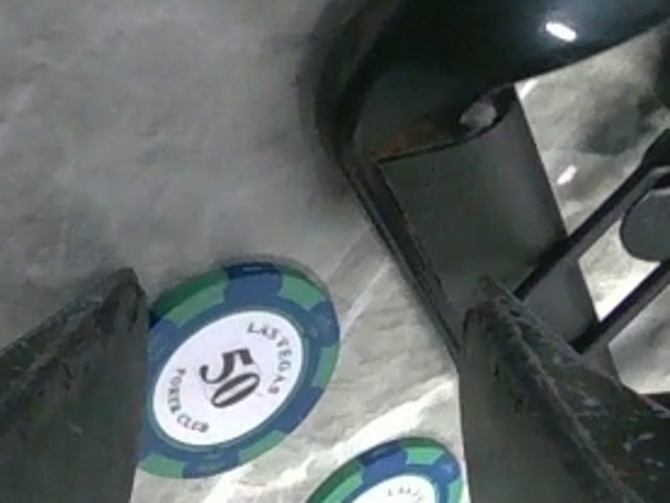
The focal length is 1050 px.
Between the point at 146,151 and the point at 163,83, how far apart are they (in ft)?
0.033

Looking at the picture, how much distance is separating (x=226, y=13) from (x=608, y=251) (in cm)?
8.6

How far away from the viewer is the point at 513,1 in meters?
0.122

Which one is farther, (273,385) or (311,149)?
(273,385)

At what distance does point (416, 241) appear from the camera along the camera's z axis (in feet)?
0.505

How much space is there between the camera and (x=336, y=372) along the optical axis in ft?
0.605

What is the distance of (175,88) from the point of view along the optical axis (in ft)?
0.451

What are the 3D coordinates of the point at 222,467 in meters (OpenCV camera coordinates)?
(-0.019, 0.036, 0.181)

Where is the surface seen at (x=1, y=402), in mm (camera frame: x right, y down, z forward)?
(-30, 13, 96)

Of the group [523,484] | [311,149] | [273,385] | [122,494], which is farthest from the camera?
[273,385]

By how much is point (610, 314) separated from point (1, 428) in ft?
0.378

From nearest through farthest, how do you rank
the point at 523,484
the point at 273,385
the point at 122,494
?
1. the point at 523,484
2. the point at 122,494
3. the point at 273,385

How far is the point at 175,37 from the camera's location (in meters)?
0.133

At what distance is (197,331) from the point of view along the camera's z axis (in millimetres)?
160

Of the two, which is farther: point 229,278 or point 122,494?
point 229,278

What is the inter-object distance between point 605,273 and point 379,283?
4.2cm

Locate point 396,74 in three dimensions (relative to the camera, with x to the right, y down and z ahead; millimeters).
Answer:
(8, -22, 130)

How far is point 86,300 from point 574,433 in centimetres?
6.4

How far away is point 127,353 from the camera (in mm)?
131

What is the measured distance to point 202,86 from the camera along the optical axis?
0.140 m

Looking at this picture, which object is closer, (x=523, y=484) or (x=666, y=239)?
(x=523, y=484)

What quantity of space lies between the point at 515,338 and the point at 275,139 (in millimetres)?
52

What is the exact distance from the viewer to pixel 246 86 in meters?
0.143
